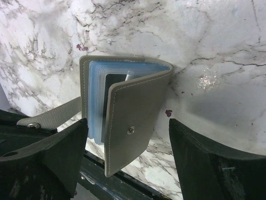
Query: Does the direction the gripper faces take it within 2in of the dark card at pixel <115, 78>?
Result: Yep
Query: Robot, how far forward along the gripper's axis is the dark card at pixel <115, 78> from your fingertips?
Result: For the fingertips to be even with the dark card at pixel <115, 78>, the arm must advance 0.6in.
